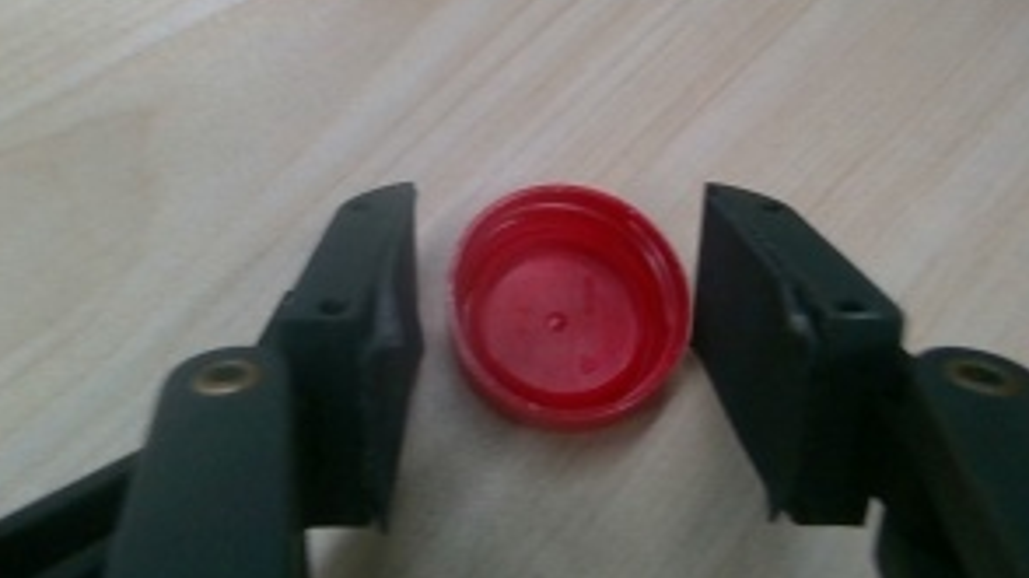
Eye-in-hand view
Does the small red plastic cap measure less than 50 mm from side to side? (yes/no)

Yes.

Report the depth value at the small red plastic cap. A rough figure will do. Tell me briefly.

Looking through the camera, the small red plastic cap is about 113 mm away.

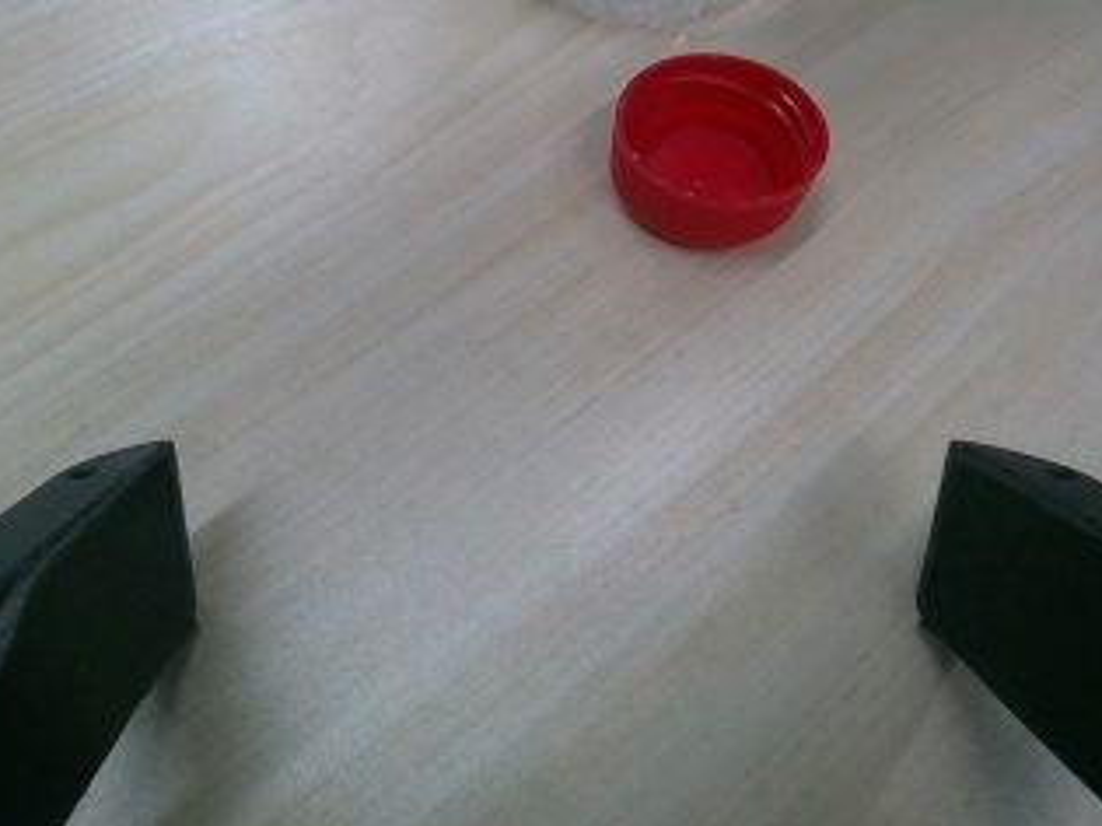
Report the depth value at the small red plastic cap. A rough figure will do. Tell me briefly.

Looking through the camera, the small red plastic cap is about 128 mm away.

